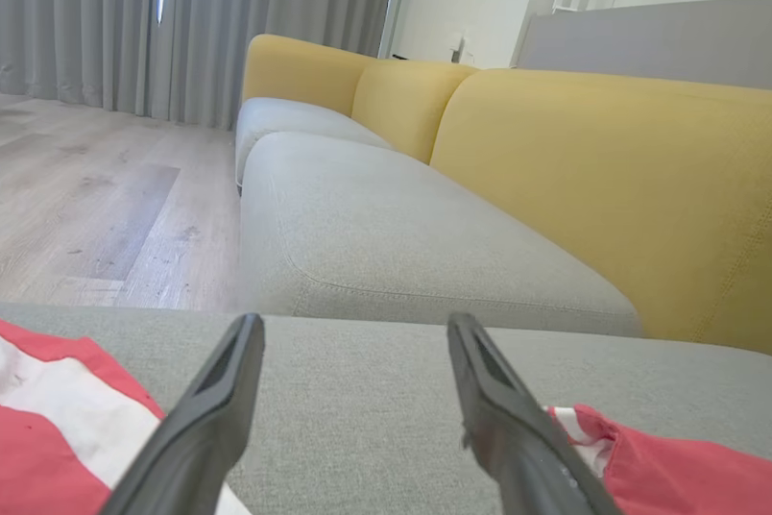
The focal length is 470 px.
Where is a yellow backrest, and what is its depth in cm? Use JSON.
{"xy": [721, 191], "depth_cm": 64.8}
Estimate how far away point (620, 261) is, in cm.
79.2
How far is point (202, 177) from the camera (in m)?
2.095
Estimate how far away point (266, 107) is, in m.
2.064
